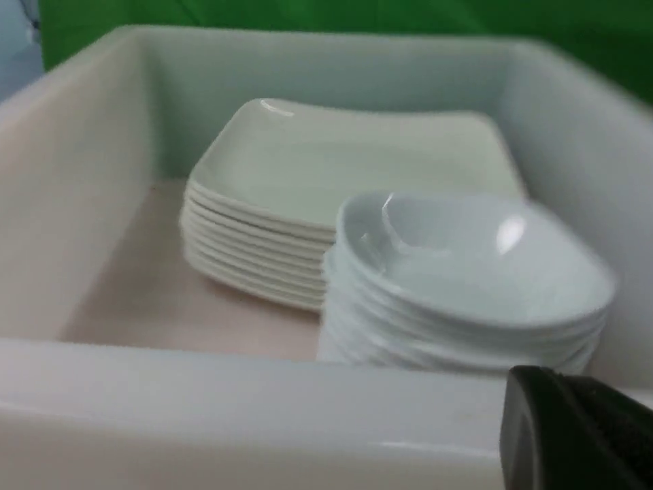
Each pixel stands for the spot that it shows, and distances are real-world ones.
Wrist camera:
* **distance from point (x=313, y=20) to point (x=570, y=395):** 55.4 centimetres
* **distance from point (x=617, y=140) to point (x=73, y=371):** 36.9 centimetres
* **distance from point (x=166, y=155) to point (x=380, y=322):** 41.3 centimetres
* **estimated depth of point (x=617, y=140):** 40.4 centimetres
* **closer to viewer point (x=380, y=322) vs point (x=166, y=155):** Point (x=380, y=322)
* **range to point (x=73, y=371):** 15.8 centimetres
* **point (x=313, y=20) distance to camera:** 59.8 centimetres
* **camera range to point (x=575, y=444):** 8.9 centimetres
